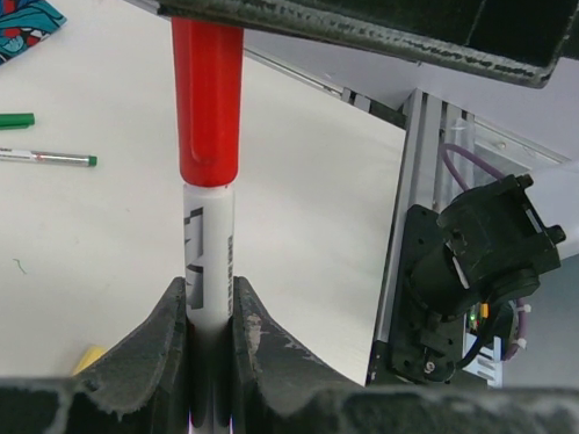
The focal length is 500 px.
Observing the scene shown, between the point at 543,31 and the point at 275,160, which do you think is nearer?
the point at 543,31

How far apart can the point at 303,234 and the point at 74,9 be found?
36.9 cm

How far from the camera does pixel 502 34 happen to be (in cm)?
9.4

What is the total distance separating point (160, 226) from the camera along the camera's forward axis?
17.58 inches

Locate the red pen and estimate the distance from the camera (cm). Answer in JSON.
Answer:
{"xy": [210, 247], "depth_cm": 9.5}

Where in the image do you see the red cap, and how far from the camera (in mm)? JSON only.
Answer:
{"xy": [207, 106], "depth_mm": 81}

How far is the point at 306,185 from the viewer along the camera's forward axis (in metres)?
0.543

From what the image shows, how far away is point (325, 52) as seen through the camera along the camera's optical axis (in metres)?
0.685

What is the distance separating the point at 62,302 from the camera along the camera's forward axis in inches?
14.82

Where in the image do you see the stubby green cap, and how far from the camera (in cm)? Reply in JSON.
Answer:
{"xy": [11, 121], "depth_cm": 43.6}

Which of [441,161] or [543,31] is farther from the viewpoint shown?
[441,161]

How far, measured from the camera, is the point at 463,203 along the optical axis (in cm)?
42.1

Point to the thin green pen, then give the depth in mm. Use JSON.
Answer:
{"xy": [22, 156], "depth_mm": 423}

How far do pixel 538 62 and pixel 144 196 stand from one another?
15.86 inches

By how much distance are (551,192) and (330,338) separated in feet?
0.685

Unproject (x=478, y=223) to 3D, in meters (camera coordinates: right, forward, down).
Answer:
(0.144, 0.412, 0.005)

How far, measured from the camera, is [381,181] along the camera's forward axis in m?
0.589

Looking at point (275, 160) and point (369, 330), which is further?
point (275, 160)

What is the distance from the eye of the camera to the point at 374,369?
456 mm

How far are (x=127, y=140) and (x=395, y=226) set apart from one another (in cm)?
29.4

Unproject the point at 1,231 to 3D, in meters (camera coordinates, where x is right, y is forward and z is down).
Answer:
(-0.239, 0.386, 0.012)
